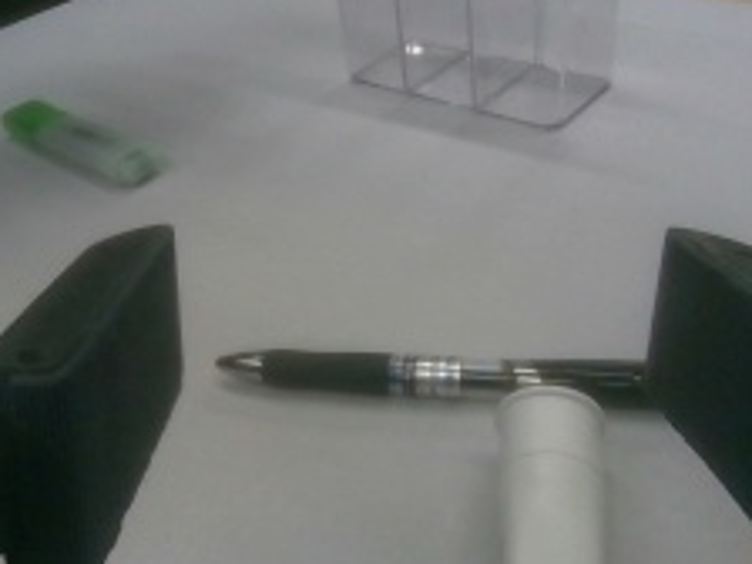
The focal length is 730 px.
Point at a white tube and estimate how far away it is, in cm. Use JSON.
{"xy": [548, 414], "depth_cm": 17.1}
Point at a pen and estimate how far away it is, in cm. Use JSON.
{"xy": [367, 374], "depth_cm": 21.4}
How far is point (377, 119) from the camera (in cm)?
36.1
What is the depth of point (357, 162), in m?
0.33
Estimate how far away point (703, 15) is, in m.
0.41
